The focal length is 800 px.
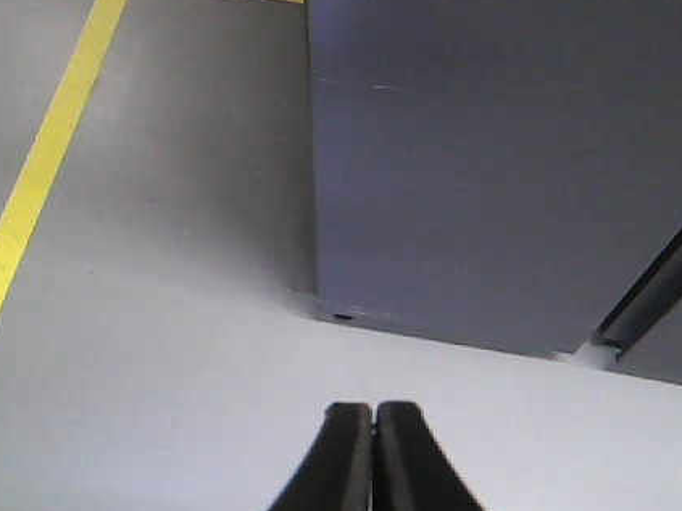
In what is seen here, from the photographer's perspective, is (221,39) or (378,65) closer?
(378,65)

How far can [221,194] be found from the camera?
4.171 ft

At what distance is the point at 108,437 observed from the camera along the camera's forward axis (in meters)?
1.098

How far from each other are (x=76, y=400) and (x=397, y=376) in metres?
0.442

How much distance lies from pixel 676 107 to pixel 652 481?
2.046 feet

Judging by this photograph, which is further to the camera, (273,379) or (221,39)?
(221,39)

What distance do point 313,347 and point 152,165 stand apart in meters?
0.409

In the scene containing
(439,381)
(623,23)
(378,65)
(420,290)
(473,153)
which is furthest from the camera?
(439,381)

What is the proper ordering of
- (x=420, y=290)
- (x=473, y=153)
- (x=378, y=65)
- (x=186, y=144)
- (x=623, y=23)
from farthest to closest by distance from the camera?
(x=186, y=144), (x=420, y=290), (x=473, y=153), (x=378, y=65), (x=623, y=23)

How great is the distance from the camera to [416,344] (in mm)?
1150

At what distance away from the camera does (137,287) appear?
1.206 metres

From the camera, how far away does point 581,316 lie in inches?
38.88

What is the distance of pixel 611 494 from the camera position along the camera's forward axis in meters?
1.050

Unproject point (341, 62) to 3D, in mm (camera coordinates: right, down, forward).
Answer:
(1, -156, 652)

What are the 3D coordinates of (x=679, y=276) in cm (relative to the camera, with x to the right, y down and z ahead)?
(38.1, 2.4, 89.0)

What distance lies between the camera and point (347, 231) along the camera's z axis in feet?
2.965

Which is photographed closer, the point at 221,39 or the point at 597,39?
the point at 597,39

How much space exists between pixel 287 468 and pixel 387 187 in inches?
17.90

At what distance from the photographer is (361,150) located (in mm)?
754

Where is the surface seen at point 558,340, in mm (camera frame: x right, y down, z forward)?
(294, 115, 1067)

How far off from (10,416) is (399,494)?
113.7 cm

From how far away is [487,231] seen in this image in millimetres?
841

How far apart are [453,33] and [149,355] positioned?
72.6 centimetres
